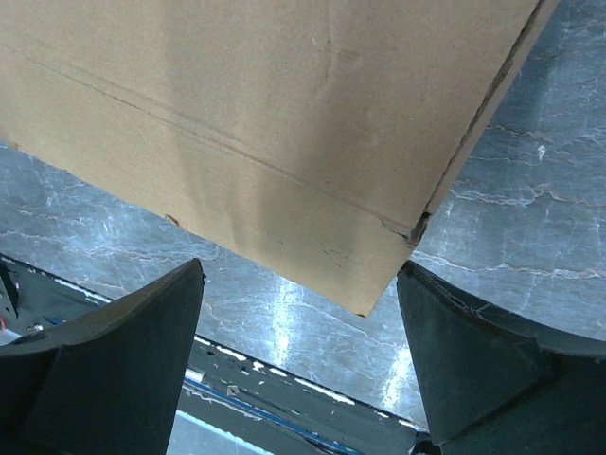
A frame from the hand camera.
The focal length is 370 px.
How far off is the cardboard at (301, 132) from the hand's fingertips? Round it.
2 inches
